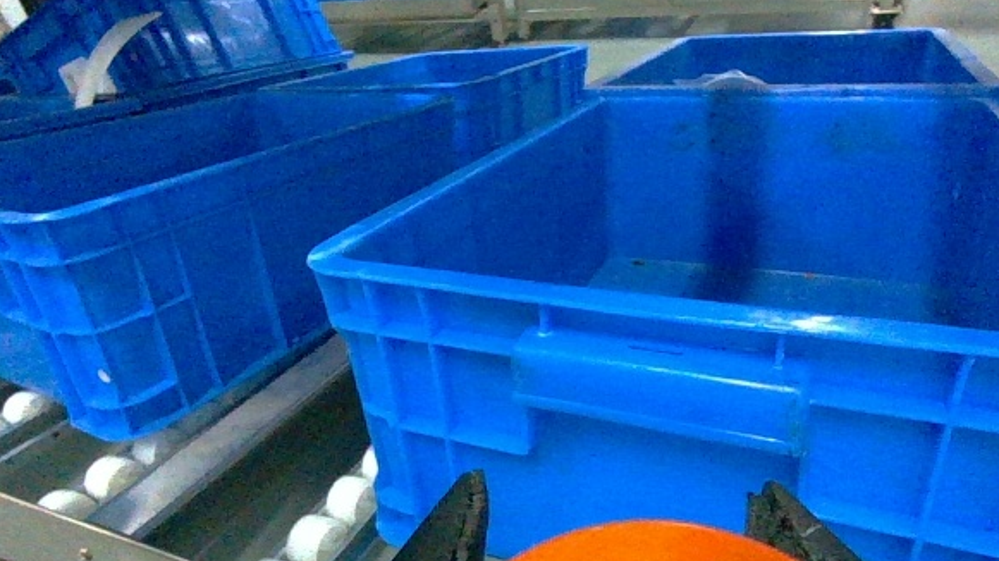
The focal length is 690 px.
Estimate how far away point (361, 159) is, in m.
0.629
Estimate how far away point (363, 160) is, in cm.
63.2
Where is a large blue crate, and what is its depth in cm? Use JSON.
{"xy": [917, 61], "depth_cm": 92.5}
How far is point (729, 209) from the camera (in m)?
0.649
